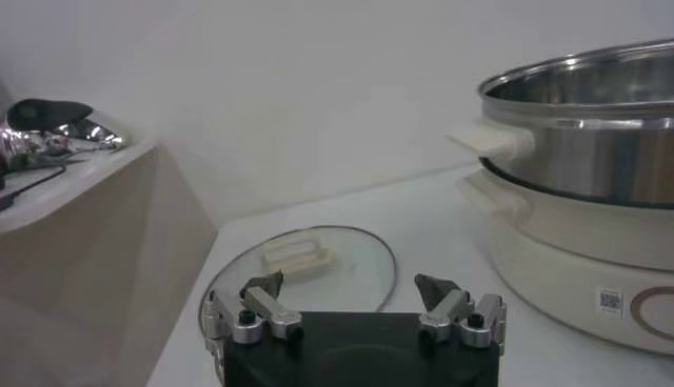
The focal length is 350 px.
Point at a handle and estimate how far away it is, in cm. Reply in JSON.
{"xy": [497, 140], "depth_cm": 28.9}
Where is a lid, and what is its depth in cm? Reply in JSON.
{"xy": [333, 260], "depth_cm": 51.6}
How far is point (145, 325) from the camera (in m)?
0.81
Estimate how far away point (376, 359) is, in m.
0.13
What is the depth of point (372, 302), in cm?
42.2
